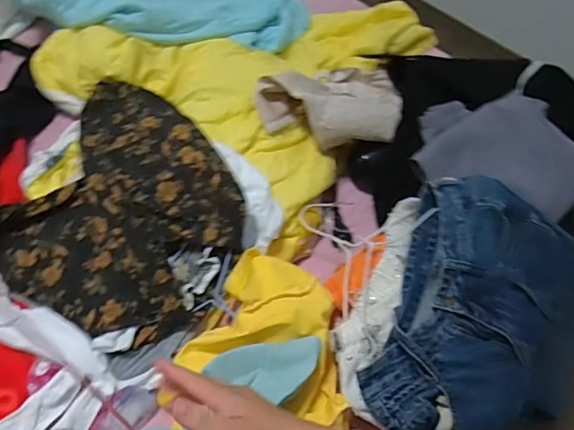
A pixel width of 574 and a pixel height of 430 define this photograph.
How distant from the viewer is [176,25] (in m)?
0.851

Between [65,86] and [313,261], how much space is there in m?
0.523

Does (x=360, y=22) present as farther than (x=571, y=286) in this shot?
Yes

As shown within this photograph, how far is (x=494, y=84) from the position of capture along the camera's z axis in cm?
90.3

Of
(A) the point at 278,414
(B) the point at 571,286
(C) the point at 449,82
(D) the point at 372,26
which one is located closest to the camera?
(A) the point at 278,414

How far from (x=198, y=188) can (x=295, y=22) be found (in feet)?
1.538

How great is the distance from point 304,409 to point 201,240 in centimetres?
26.2

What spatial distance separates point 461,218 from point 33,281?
2.000ft

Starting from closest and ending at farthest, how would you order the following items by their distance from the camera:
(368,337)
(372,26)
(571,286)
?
(368,337) < (571,286) < (372,26)

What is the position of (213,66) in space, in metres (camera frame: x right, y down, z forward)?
(-0.124, -0.251, 0.832)

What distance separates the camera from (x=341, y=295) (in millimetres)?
701

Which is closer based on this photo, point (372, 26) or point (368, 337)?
point (368, 337)

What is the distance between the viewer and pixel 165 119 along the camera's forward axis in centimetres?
78.6

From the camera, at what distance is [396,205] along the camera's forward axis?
75.8cm

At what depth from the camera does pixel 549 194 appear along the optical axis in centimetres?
79.0

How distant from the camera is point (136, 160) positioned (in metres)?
0.745

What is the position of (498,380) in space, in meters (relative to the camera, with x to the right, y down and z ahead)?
(0.275, 0.216, 0.636)

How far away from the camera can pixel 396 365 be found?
607 mm

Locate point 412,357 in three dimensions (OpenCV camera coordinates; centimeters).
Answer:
(15.5, 17.7, 60.7)

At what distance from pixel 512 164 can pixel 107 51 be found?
2.296 ft

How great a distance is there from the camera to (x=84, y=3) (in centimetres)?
85.0

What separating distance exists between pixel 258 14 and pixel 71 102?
1.236 feet

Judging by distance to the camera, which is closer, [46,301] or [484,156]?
[46,301]
